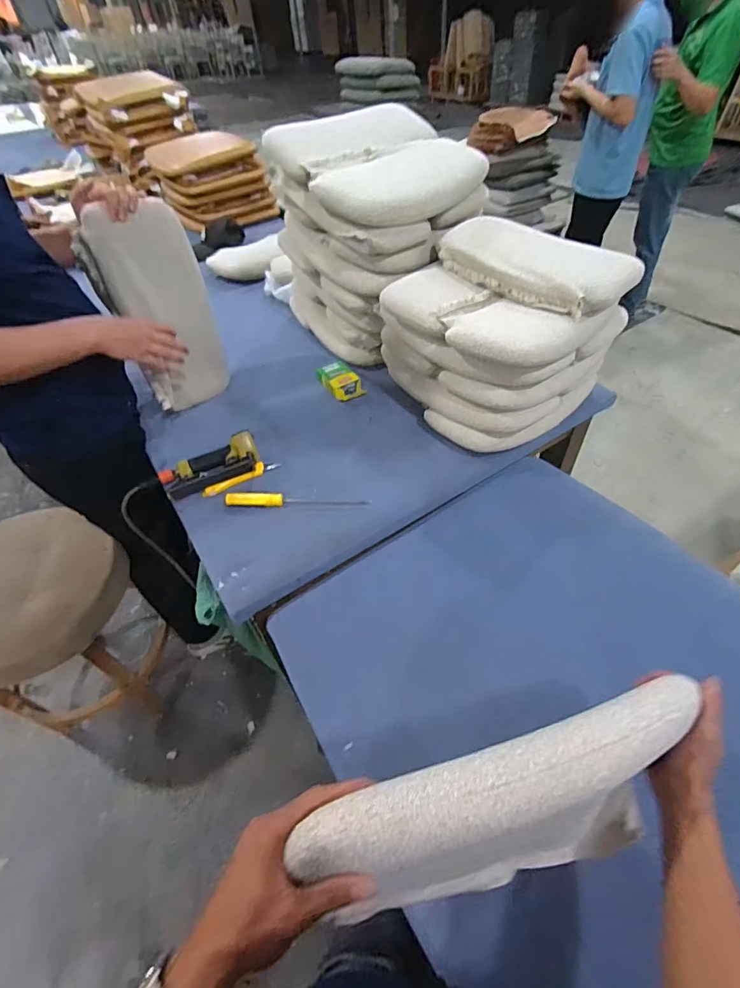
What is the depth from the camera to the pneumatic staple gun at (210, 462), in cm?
98.5
